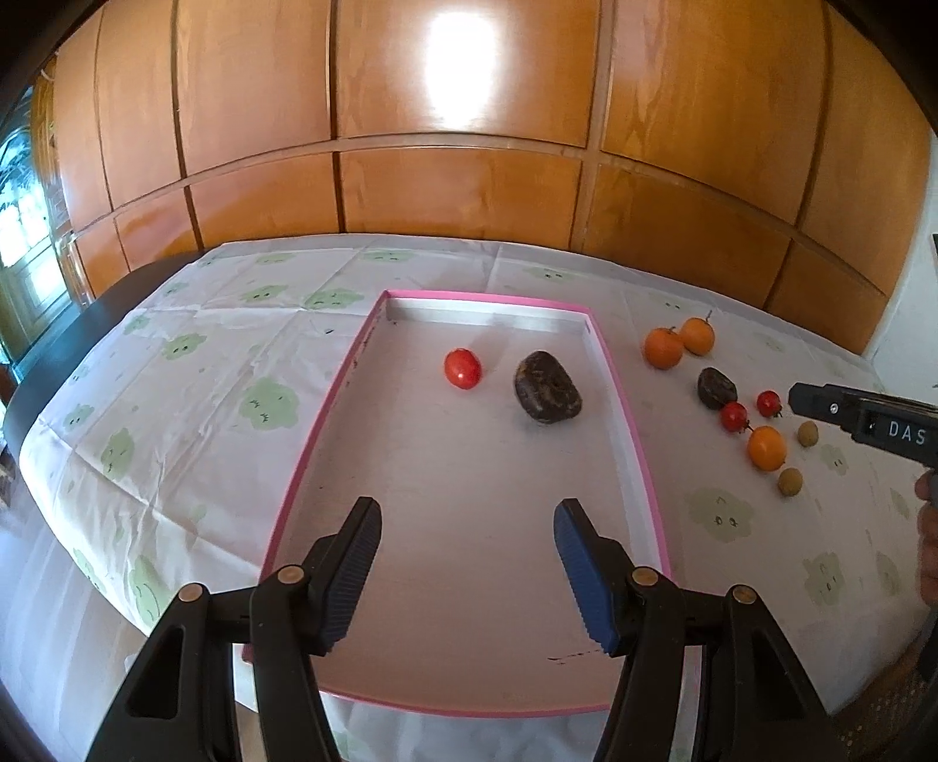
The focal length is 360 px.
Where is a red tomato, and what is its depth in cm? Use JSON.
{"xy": [462, 368], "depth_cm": 24.7}
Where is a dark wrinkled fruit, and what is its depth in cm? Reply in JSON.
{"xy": [547, 385], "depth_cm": 22.3}
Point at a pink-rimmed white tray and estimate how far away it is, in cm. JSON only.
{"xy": [632, 446], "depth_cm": 19.9}
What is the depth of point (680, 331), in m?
0.335
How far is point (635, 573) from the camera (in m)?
0.072
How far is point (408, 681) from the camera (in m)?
0.128
